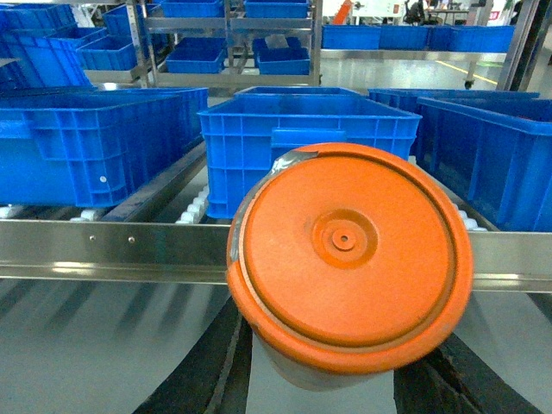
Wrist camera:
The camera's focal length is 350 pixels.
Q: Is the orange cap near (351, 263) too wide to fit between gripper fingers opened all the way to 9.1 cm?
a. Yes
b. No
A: b
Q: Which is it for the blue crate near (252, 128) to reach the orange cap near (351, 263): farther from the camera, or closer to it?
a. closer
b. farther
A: a
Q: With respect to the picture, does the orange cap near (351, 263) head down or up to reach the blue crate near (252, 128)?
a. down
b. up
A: b
